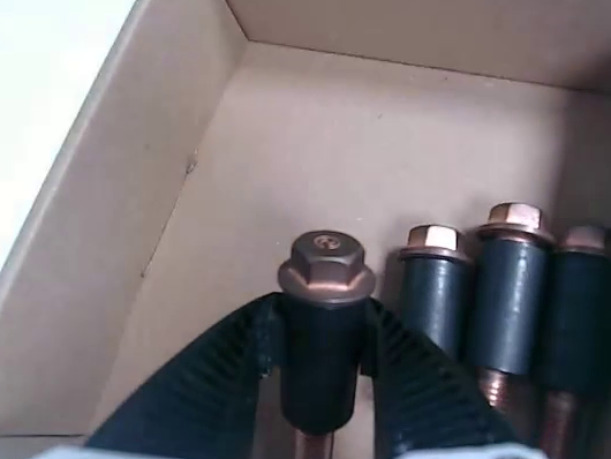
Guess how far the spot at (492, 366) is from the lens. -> 15.2cm
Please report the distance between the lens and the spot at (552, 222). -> 17.9cm
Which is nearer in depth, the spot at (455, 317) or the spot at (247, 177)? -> the spot at (455, 317)
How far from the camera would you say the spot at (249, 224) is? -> 20.4cm
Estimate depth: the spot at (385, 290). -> 18.4cm
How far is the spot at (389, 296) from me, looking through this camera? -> 18.3cm
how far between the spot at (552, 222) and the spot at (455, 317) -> 5.3cm
